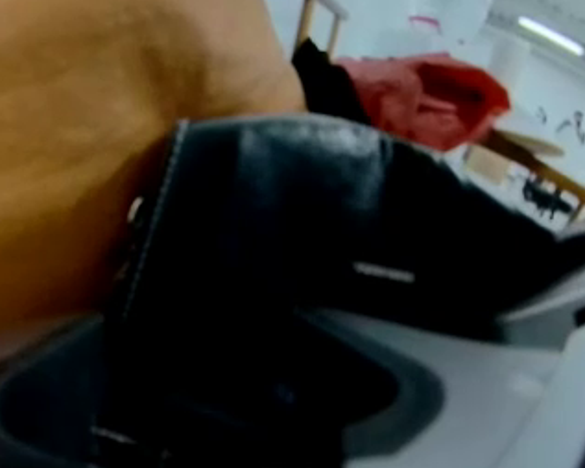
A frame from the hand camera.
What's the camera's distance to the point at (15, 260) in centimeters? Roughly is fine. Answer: I'd estimate 8 centimeters.
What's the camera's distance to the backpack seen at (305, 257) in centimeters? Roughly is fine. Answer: I'd estimate 11 centimeters.
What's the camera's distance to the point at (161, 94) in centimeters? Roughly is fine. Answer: I'd estimate 12 centimeters.
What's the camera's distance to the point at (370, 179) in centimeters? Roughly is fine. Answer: I'd estimate 12 centimeters.
